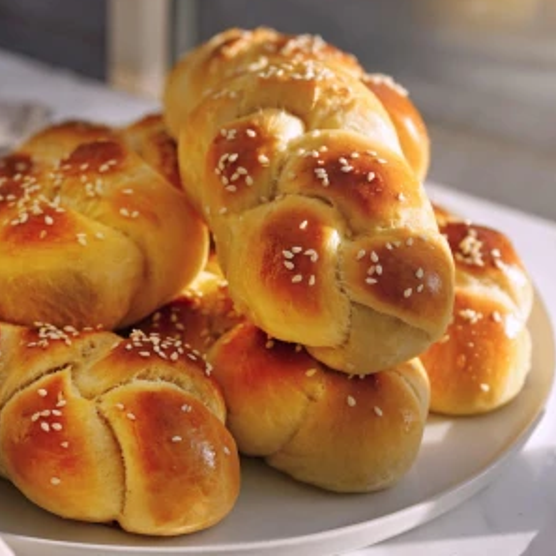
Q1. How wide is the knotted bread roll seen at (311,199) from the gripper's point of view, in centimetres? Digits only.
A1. 7.0

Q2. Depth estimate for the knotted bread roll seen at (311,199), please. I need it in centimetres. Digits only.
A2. 58.4

